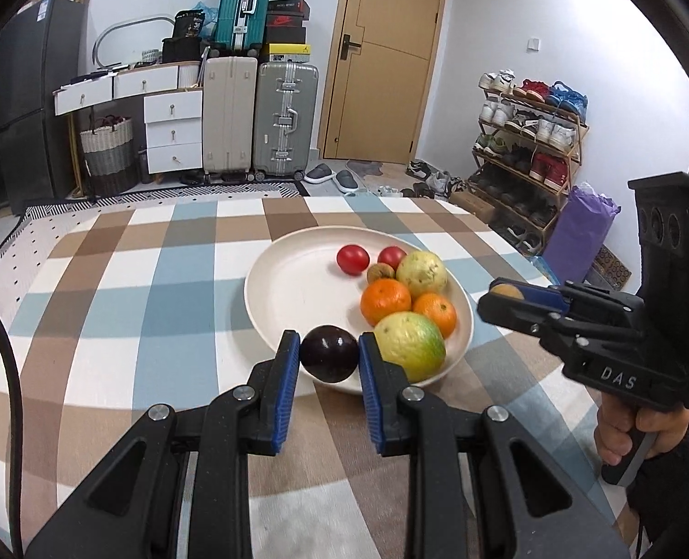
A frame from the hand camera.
Tell me the distance from the viewpoint to pixel (168, 324). [millimeters]
=> Roughly 196 millimeters.
Tell me the distance from the viewpoint to pixel (132, 109). [millimeters]
=> Roughly 1132 millimeters.
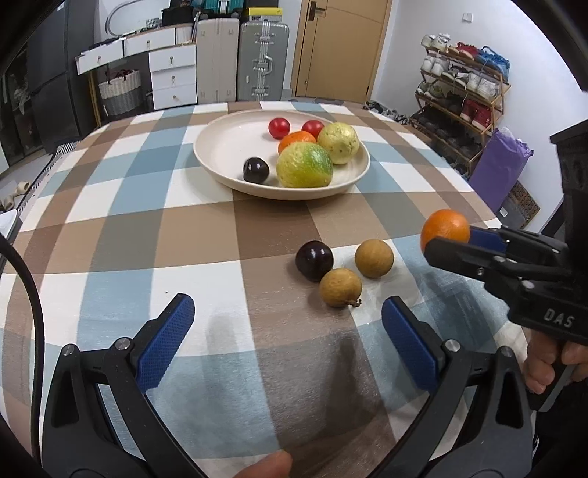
Tell me the distance from the viewpoint to pixel (397, 378). [millimeters]
=> Roughly 108 millimeters.
Tell me the distance from the viewpoint to pixel (225, 93). [millimeters]
=> Roughly 1402 millimeters.
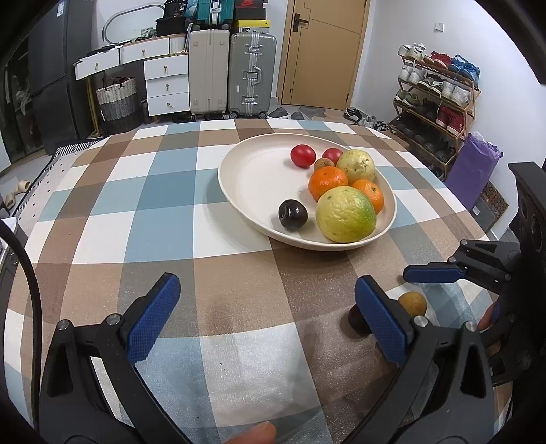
Tell me the distance from the viewpoint to pixel (375, 302). [millimeters]
=> Roughly 83 millimeters.
Tell me the distance from the viewpoint to pixel (283, 390). [millimeters]
=> Roughly 95 millimeters.
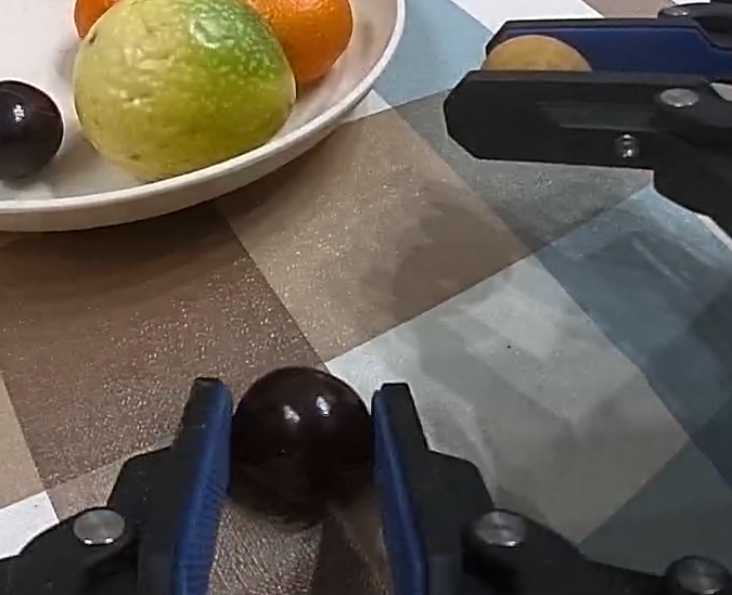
Tell me the distance from the viewpoint to pixel (623, 380). [millimeters]
=> Roughly 156 millimeters.
Tell me the distance from the viewpoint to pixel (477, 396). [millimeters]
=> Roughly 148 millimeters.
